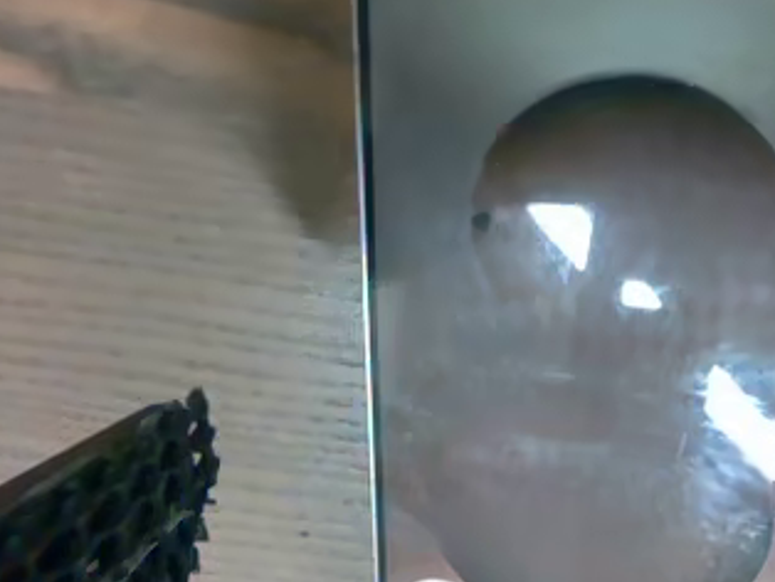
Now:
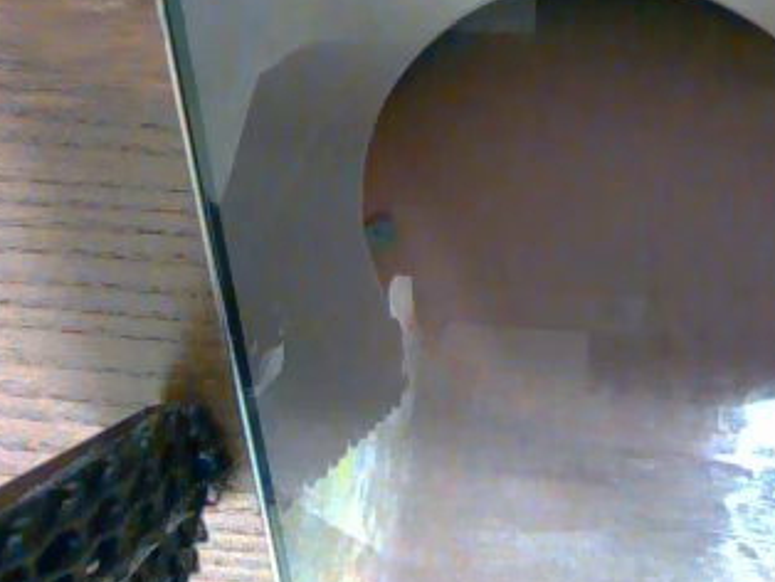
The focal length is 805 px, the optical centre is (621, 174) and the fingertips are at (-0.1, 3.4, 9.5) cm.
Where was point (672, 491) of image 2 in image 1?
[660, 416]
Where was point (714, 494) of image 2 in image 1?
[689, 419]
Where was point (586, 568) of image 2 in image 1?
[596, 474]
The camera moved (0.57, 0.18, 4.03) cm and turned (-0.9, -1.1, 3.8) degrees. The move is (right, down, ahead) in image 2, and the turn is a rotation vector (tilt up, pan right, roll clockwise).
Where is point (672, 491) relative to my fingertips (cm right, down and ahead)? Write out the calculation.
In image 1: (660, 416)
Lens distortion: small
Corrected for the turn = (660, 416) rotated by (0.9, 1.1, -3.8) degrees = (691, 399)
Disparity in y = 399 − 491 = -92 px
Pixels from centre = 399 − 174 = 225 px
Depth = (focal length × move down − pixels from centre × move ahead) ÷ disparity = (805 × 0.18 − 225 × 4.03) ÷ (-92) = (144.9 − 906.75) ÷ (-92) = -761.85 ÷ (-92) = 8.3 cm
Right of the camera = (x − centre x) × depth ÷ focal length = (672 − 621) × 8.3 ÷ 805 = 0.5 cm
Down from the camera = (y − centre y) × depth ÷ focal length = (491 − 174) × 8.3 ÷ 805 = 3.3 cm
Offset = (right, down, depth) − fingertips = (0.5, 3.3, 8.3) − (-0.1, 3.4, 9.5) = (0.6, -0.1, -1.2) cm
Between the fingers? yes
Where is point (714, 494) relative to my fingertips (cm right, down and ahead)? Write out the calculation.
In image 1: (689, 419)
Lens distortion: small
Corrected for the turn = (689, 419) rotated by (0.9, 1.1, -3.8) degrees = (720, 400)
Disparity in y = 400 − 494 = -94 px
Pixels from centre = 400 − 174 = 226 px
Depth = (focal length × move down − pixels from centre × move ahead) ÷ disparity = (805 × 0.18 − 226 × 4.03) ÷ (-94) = (144.9 − 910.78) ÷ (-94) = -765.88 ÷ (-94) = 8.1 cm
Right of the camera = (x − centre x) × depth ÷ focal length = (714 − 621) × 8.1 ÷ 805 = 0.9 cm
Down from the camera = (y − centre y) × depth ÷ focal length = (494 − 174) × 8.1 ÷ 805 = 3.2 cm
Offset = (right, down, depth) − fingertips = (0.9, 3.2, 8.1) − (-0.1, 3.4, 9.5) = (1.0, -0.2, -1.4) cm
Between the fingers? yes
